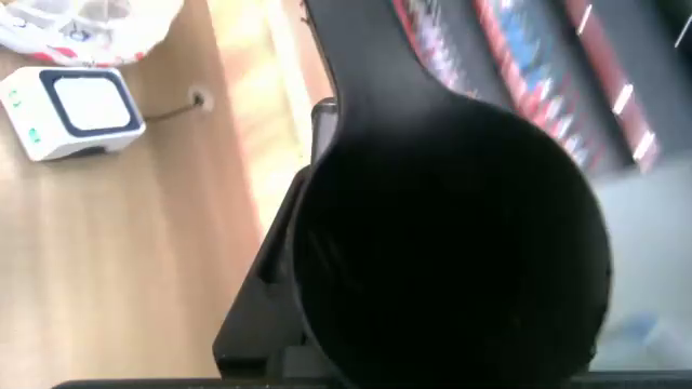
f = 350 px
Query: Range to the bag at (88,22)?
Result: 20.6in.
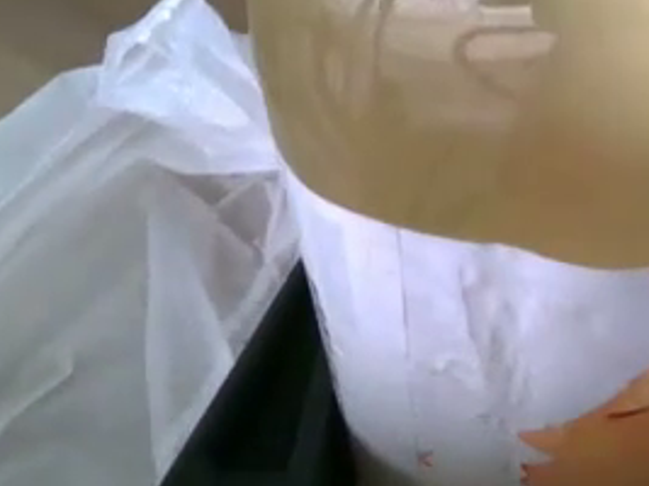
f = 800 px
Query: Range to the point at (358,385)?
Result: 3.1in.
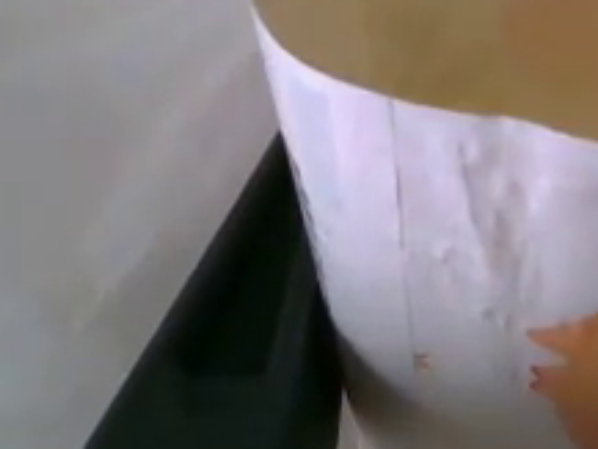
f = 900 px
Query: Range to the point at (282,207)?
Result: 3.9in.
